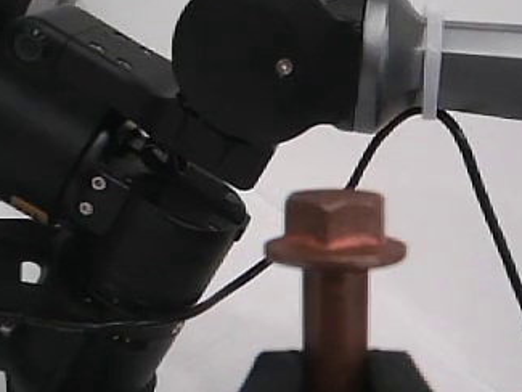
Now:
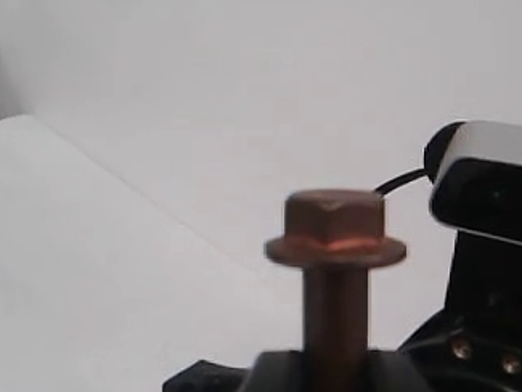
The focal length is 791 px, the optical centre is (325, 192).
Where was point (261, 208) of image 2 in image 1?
[326, 180]
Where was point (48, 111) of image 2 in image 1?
hidden
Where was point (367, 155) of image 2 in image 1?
[436, 140]
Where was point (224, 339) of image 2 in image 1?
[281, 317]
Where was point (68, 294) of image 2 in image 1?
hidden
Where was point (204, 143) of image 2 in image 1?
hidden
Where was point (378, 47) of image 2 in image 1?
hidden
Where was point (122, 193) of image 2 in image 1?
hidden
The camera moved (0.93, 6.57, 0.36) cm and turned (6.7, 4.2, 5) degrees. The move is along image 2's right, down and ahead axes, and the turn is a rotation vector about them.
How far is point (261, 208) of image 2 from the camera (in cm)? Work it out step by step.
In image 1: (326, 180)
Lens distortion: small
Without the rotation = (326, 180) rotated by (-6.7, -4.2, -5) degrees = (271, 275)
Parallax in y = 275 - 208 = 67 px
Pixels from centre = 275 - 192 = 83 px
Depth = (focal length * move down - pixels from centre * move ahead) / parallax = (791 * 6.57 - 83 * 0.36) / 67 = (5196.87 - 29.88) / 67 = 5166.99 / 67 = 77.1 cm
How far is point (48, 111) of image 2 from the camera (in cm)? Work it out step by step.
In image 1: hidden, so can't triangulate
Depth by eye ≈ 81.4 cm
